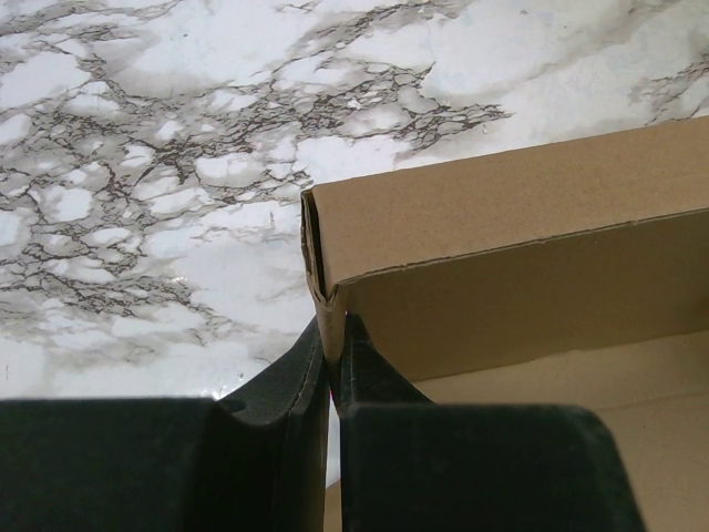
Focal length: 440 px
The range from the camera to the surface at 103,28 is 28.6cm.
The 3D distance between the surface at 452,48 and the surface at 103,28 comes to 23.0cm.
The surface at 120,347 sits 21.7cm from the camera.
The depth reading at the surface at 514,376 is 20.4cm.
